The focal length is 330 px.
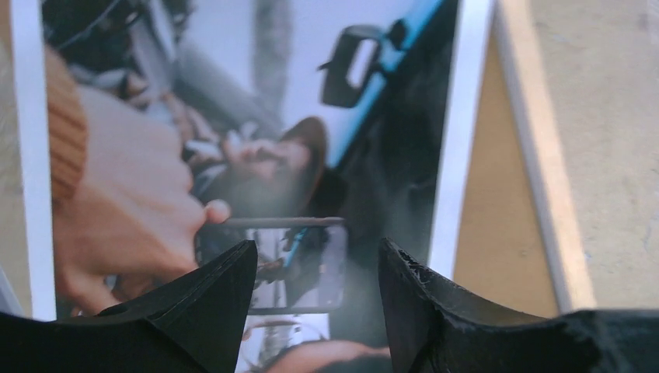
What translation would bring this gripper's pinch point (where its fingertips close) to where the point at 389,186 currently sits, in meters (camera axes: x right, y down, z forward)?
(0.045, -0.027, 0.076)

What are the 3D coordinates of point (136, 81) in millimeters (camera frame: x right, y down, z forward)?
(-130, -71, 218)

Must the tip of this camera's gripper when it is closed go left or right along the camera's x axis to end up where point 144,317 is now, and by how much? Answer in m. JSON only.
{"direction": "left", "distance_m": 0.029}

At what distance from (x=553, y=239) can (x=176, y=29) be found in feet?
0.93

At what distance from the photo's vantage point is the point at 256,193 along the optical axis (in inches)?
8.94

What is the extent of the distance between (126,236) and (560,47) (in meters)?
0.32

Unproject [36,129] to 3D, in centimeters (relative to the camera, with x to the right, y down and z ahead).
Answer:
(-20.2, -4.1, 22.3)

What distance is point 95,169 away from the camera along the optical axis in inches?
8.93

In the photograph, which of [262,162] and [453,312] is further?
[262,162]

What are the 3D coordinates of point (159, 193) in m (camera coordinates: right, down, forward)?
(-0.120, 0.002, 0.228)

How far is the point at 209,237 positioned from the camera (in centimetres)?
23.2

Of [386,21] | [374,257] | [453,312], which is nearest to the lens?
[453,312]

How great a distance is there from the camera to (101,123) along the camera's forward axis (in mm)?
222

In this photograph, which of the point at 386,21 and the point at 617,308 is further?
the point at 617,308

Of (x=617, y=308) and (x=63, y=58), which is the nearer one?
(x=63, y=58)

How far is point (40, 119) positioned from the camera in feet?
0.73

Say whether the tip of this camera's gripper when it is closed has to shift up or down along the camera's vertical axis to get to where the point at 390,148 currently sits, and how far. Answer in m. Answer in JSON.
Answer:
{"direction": "up", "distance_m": 0.052}

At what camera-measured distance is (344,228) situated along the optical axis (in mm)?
229

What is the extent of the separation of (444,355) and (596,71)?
0.24 metres

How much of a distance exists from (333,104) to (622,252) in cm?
22.6

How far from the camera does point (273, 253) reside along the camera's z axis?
0.23 metres

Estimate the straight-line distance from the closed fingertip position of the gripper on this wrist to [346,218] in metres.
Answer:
0.08

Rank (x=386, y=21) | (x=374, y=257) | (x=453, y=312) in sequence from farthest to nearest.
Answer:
(x=374, y=257) → (x=386, y=21) → (x=453, y=312)

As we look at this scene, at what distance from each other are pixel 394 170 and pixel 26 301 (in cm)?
28.5

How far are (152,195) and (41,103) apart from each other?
0.307ft

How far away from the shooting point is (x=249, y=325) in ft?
0.79

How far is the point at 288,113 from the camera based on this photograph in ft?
0.72
